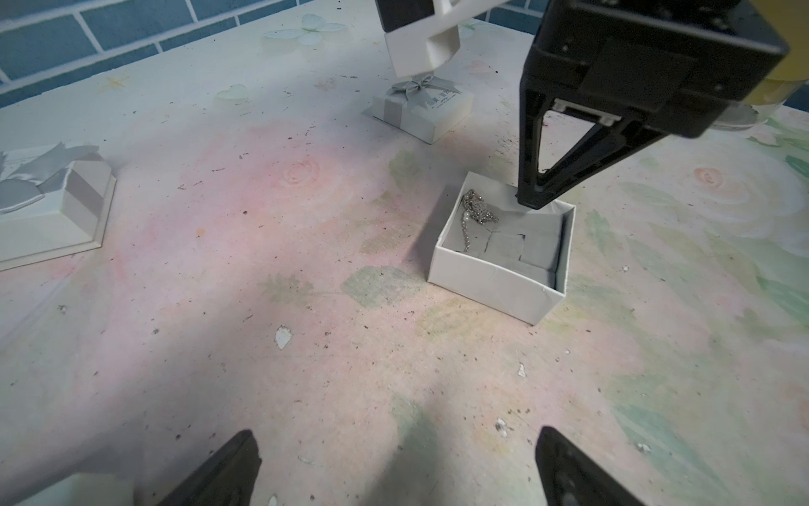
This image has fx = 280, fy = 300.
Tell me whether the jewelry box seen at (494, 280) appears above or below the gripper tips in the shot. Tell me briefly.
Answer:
In the shot, the jewelry box seen at (494, 280) is above the gripper tips.
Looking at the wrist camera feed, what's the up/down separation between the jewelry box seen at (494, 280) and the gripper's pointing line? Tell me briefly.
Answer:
I'd say 12 millimetres up.
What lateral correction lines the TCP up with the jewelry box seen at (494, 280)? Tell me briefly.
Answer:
About 55 millimetres right.
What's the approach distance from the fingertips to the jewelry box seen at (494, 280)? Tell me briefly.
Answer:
The jewelry box seen at (494, 280) is 77 millimetres ahead.
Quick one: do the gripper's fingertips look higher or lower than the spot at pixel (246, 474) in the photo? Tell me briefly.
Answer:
In the photo, the gripper's fingertips appear higher than the spot at pixel (246, 474).
